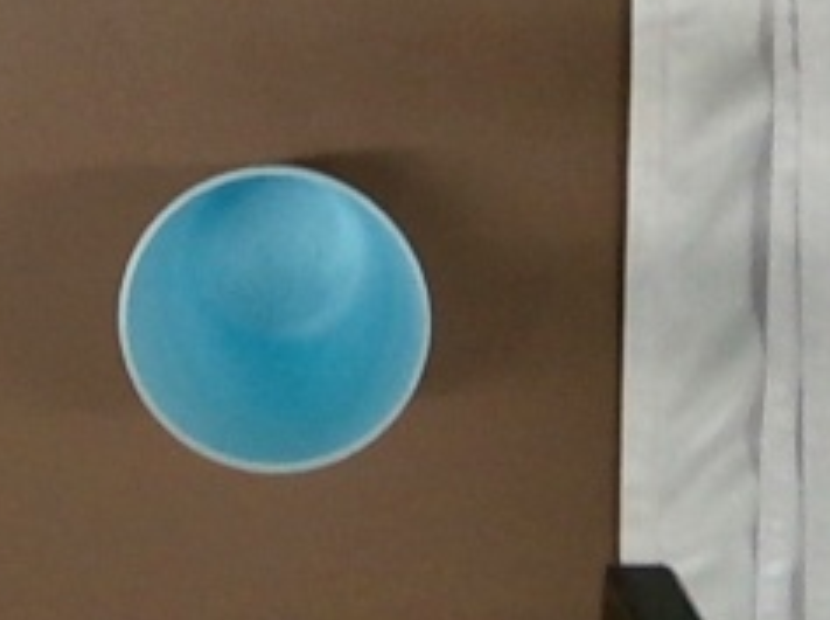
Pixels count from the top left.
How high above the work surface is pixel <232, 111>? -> 0.0cm.
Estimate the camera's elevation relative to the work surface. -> 41.1cm.
